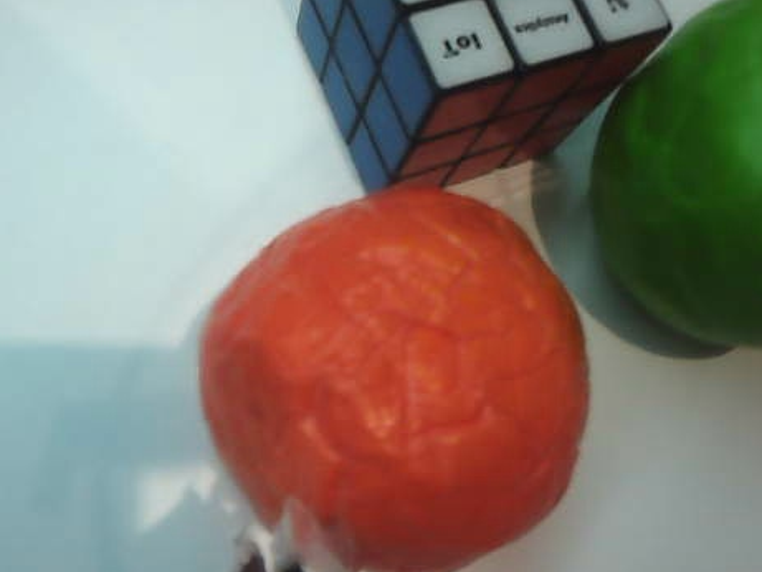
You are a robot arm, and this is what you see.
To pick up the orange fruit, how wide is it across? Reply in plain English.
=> That'd be about 67 mm.
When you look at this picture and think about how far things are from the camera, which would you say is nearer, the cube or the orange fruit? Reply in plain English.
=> The orange fruit is closest.
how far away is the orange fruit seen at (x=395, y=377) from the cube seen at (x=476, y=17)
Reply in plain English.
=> The distance is about 78 mm.
